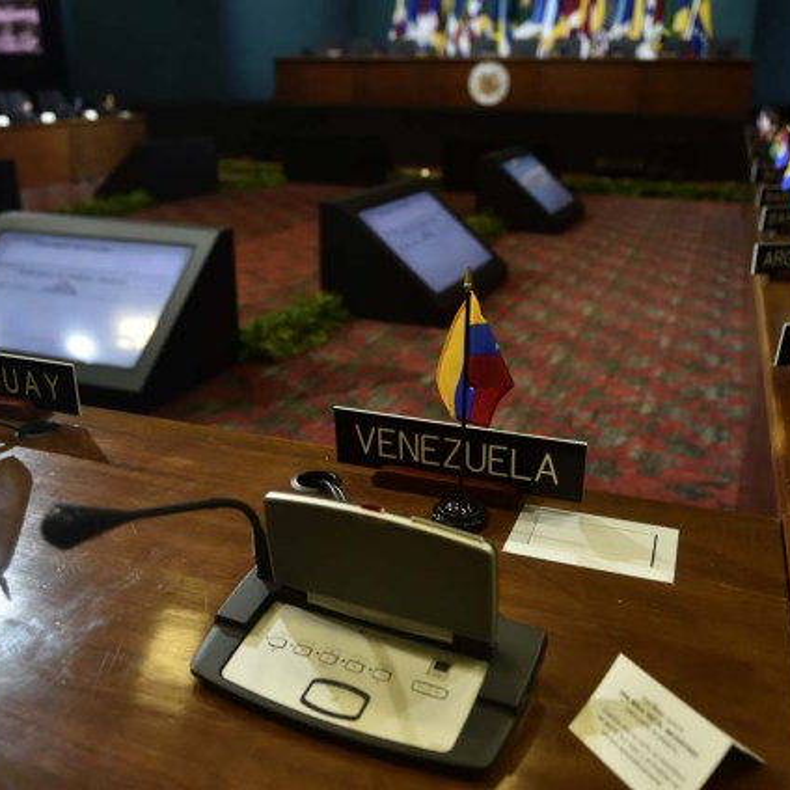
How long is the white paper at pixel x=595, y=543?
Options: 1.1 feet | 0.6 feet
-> 0.6 feet
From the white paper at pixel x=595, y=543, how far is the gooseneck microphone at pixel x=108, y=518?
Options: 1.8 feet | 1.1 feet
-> 1.8 feet
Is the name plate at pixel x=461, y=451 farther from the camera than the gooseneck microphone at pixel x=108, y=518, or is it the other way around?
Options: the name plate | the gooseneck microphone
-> the name plate
